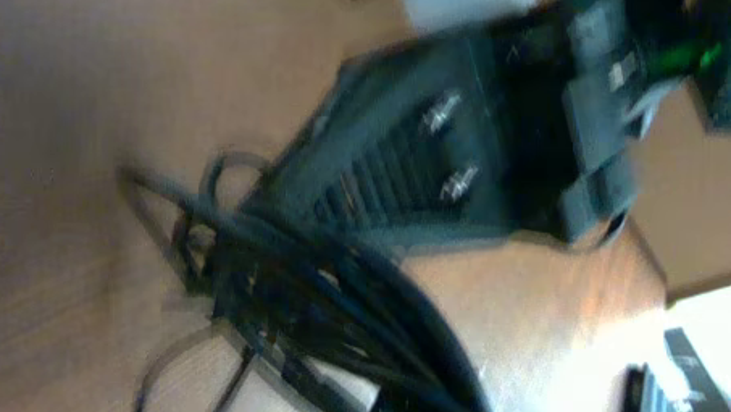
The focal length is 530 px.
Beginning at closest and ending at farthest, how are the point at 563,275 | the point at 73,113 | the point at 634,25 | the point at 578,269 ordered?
1. the point at 634,25
2. the point at 73,113
3. the point at 563,275
4. the point at 578,269

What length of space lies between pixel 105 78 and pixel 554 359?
0.40 m

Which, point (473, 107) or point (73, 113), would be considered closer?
point (473, 107)

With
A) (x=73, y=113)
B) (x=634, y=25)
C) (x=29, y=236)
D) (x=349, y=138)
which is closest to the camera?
(x=349, y=138)

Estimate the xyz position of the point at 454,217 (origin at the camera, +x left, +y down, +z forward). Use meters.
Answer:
(-0.027, 0.003, 0.156)

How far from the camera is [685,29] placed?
203mm

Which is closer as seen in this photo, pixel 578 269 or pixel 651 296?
pixel 578 269

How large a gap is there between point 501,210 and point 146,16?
0.24 metres

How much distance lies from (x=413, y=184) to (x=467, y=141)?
0.068ft

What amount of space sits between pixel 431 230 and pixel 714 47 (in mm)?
135

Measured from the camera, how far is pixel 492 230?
16.1cm

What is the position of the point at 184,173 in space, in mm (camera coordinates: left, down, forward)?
(91, -16, 277)

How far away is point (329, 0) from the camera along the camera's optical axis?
45.8 cm

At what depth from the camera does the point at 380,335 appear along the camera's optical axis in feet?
0.35

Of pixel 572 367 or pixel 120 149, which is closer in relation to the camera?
pixel 120 149

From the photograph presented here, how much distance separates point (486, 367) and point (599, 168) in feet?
0.85

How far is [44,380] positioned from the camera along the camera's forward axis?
0.642 feet

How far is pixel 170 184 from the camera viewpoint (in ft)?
0.88

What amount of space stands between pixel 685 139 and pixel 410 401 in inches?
32.85

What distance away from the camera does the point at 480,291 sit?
41.3cm

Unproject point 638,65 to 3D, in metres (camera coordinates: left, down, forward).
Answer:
(-0.103, -0.053, 0.190)

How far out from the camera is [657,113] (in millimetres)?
763

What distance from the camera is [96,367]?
20.8 cm
